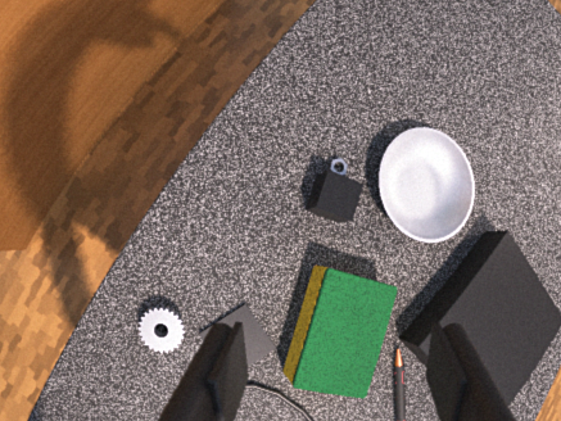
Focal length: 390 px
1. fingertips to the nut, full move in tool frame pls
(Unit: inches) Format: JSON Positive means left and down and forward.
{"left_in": -0.1, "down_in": -0.6, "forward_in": 11.3}
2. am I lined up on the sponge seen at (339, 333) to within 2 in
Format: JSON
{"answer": false}
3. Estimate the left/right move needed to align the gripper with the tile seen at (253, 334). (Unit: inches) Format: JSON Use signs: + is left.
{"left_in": 3.0}
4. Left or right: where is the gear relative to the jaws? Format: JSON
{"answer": "left"}
